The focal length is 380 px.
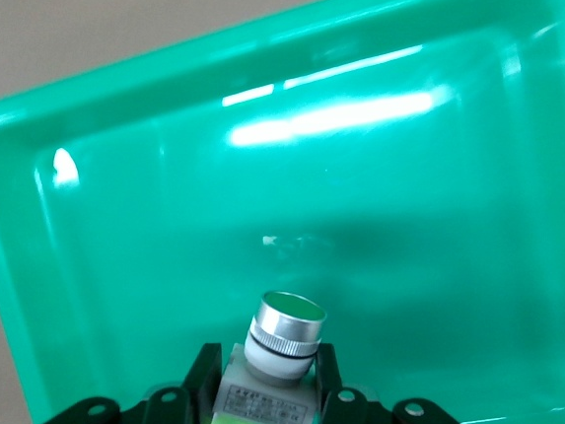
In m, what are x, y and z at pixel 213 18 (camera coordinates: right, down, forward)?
(-0.039, -0.108, 0.216)

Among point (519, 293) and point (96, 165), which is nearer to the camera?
point (519, 293)

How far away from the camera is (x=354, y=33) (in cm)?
19.0

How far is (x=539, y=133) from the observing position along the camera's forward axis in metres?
0.20

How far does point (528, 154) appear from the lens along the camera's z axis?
200 mm

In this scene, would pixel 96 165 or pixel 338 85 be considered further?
pixel 96 165

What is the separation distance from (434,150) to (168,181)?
153 mm

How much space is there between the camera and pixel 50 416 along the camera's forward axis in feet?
0.72

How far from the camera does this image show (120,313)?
0.24 meters

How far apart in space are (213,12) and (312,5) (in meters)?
0.06

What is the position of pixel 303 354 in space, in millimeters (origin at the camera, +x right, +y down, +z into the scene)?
(8, 53, 140)

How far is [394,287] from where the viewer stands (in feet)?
0.71

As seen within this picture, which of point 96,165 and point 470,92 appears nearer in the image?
point 470,92

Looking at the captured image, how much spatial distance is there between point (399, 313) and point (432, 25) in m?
0.15

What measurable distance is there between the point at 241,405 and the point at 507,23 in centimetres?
21.8

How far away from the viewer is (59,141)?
9.25 inches

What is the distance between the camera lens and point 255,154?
0.22 metres

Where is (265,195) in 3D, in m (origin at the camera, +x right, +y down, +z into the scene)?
(-0.010, -0.009, 0.221)

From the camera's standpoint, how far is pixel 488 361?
213mm

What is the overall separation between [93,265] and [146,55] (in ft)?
0.43

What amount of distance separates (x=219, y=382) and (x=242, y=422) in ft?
0.07
